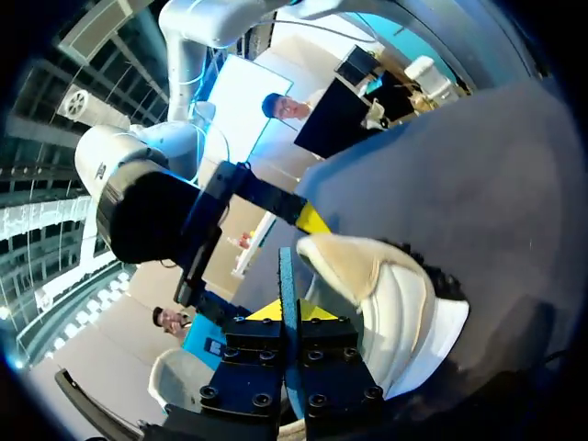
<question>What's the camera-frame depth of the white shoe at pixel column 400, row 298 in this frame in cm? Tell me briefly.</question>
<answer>7.6 centimetres.</answer>
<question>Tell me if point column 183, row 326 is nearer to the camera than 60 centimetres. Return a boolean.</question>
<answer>false</answer>
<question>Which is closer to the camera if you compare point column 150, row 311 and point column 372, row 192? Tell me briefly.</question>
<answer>Looks like point column 372, row 192.</answer>
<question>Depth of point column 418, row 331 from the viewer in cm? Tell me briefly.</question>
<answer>Roughly 7.2 centimetres from the viewpoint.</answer>
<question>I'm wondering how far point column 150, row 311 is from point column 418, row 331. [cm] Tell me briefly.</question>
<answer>About 266.8 centimetres apart.</answer>
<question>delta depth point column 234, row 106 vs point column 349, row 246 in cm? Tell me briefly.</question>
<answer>Close to 142.6 centimetres.</answer>
